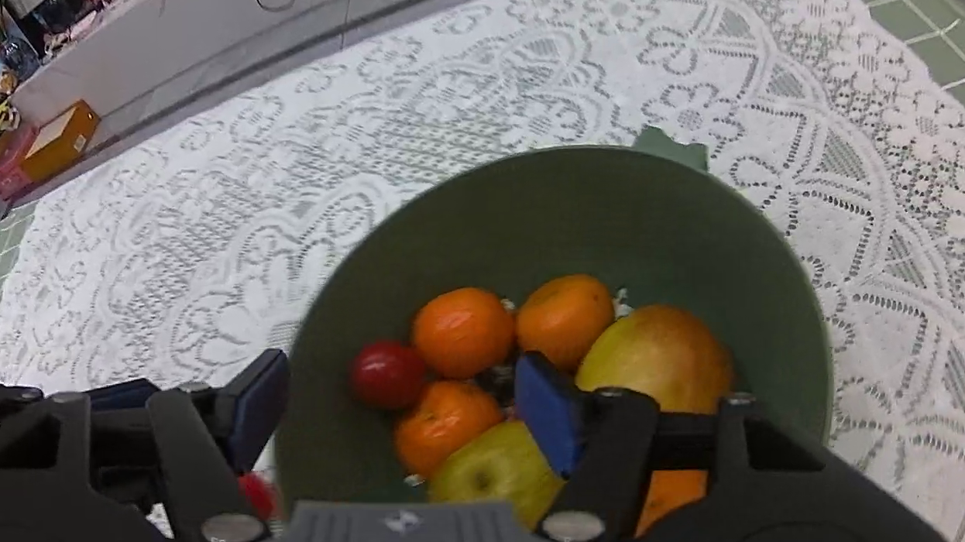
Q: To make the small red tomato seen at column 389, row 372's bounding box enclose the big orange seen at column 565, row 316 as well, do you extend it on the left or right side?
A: Right.
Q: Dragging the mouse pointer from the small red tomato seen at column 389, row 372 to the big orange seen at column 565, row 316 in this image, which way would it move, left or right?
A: Right.
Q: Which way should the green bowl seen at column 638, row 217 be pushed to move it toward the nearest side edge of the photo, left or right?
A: Right.
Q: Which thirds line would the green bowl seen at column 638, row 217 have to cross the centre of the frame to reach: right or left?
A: Left.
